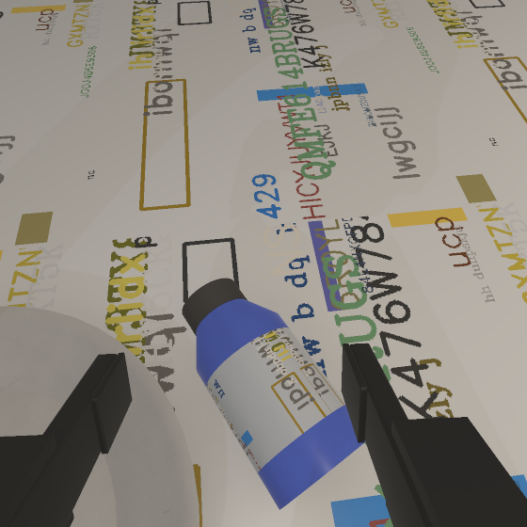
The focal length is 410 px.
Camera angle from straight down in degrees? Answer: Around 32 deg.
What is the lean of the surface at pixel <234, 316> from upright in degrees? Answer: Around 61 deg.
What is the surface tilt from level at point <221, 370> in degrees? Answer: Around 41 deg.
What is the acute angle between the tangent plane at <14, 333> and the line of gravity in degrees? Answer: Around 64 deg.
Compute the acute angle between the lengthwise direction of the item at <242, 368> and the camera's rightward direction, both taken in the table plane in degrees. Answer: Around 56 deg.
